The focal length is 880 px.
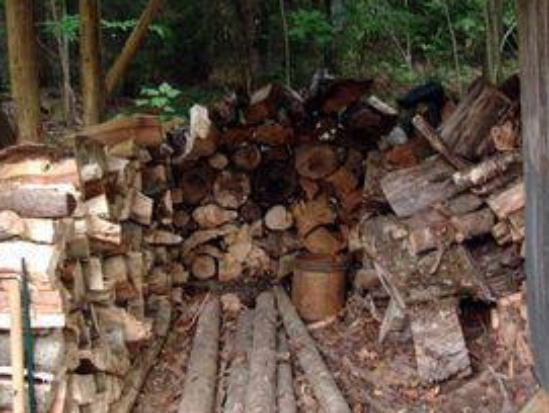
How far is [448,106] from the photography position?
23.9ft

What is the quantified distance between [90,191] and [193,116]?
2683 mm

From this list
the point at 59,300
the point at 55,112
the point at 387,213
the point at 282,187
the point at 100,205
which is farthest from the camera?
the point at 55,112

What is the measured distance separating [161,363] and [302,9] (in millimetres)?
8914

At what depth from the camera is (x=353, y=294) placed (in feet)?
24.3

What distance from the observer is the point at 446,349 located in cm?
575

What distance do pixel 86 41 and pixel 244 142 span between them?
1.73 m

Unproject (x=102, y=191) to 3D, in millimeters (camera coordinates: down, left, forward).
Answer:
(-97, 1055, 5375)

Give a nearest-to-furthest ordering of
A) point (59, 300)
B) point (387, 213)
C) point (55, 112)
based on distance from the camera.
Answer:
1. point (59, 300)
2. point (387, 213)
3. point (55, 112)

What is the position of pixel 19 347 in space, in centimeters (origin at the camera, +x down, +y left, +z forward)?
(67, 123, 429)

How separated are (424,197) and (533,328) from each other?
1224mm

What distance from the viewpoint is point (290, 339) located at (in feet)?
21.7

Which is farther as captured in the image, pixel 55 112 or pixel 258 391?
pixel 55 112

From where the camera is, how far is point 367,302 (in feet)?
23.3

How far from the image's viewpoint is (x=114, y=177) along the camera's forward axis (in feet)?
19.4

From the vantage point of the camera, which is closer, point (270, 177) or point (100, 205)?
point (100, 205)

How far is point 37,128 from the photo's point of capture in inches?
235

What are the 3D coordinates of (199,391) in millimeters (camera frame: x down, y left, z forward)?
(1132, 462, 5509)

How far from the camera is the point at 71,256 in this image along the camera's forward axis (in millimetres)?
4882

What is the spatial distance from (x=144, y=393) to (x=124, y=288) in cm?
70

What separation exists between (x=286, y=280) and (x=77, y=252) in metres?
3.32

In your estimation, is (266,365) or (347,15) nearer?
(266,365)

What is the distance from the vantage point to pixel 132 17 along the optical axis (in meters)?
14.1
